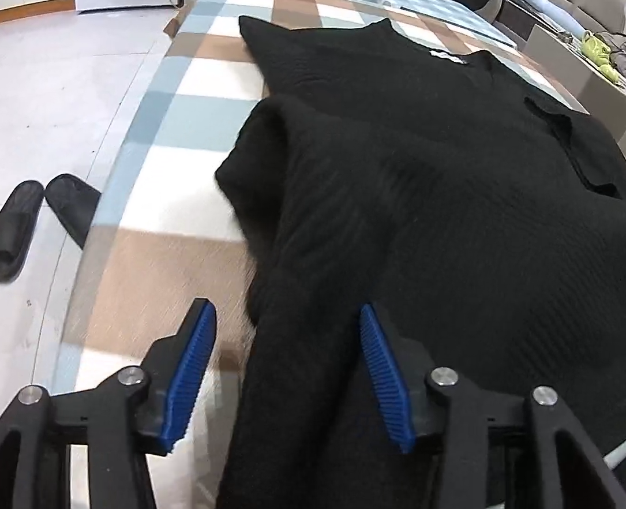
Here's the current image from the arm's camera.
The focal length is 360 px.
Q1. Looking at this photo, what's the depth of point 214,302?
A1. approx. 169 millimeters

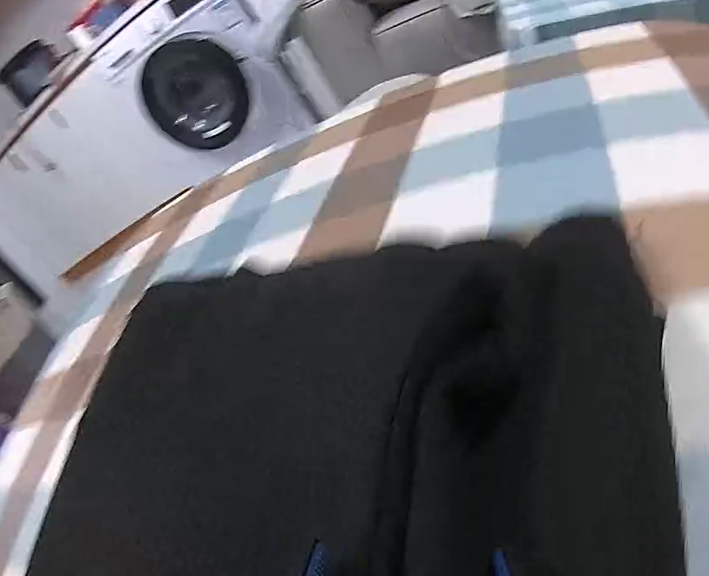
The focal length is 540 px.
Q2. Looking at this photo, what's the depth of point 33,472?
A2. approx. 304 millimeters

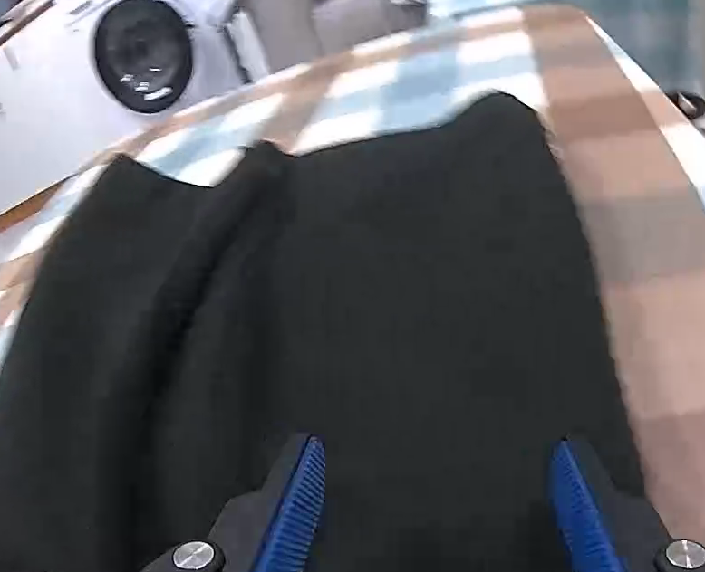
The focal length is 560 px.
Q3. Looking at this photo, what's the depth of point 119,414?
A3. approx. 200 millimeters

